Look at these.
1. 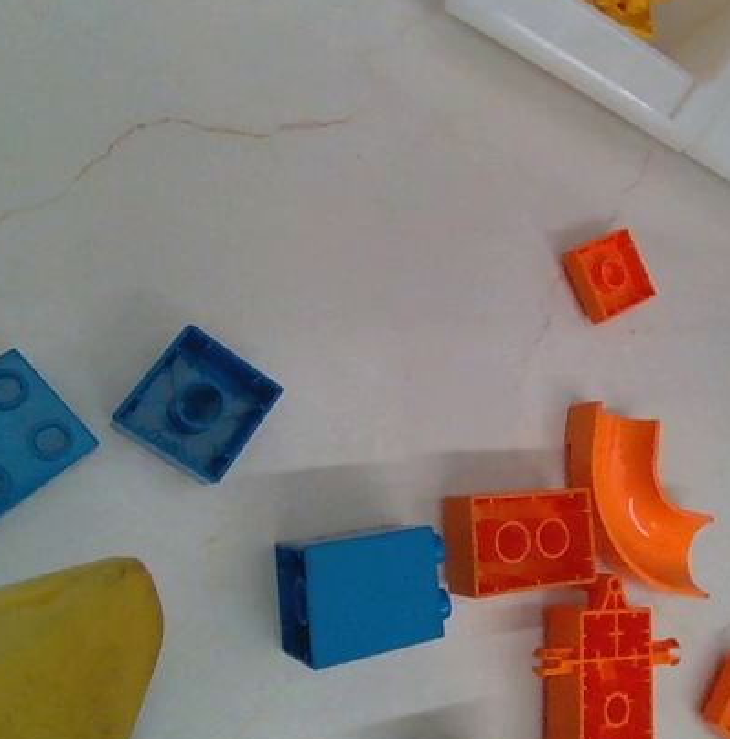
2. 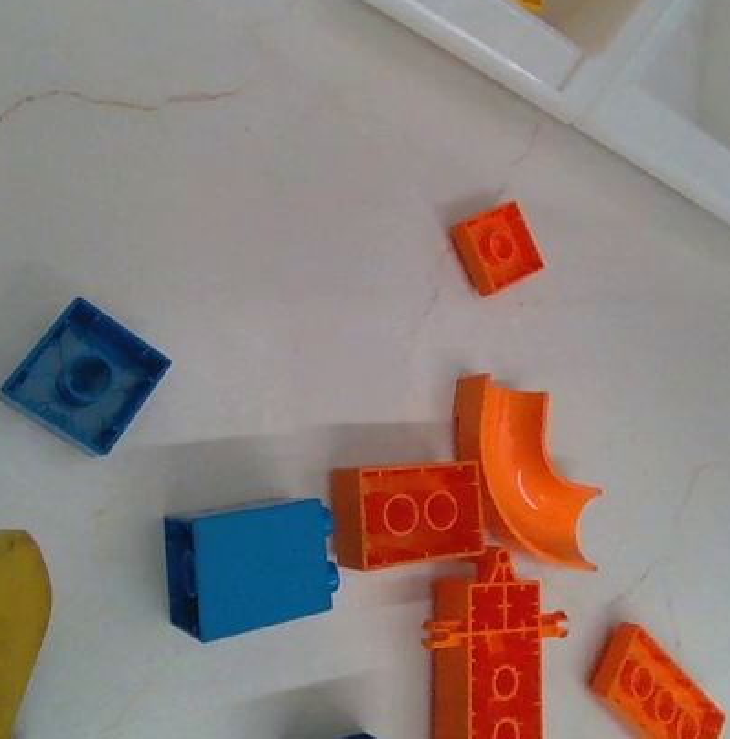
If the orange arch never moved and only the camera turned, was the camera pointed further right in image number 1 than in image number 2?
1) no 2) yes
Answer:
1
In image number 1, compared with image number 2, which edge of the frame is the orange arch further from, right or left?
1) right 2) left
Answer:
2
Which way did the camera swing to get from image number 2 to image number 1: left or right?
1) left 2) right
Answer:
1
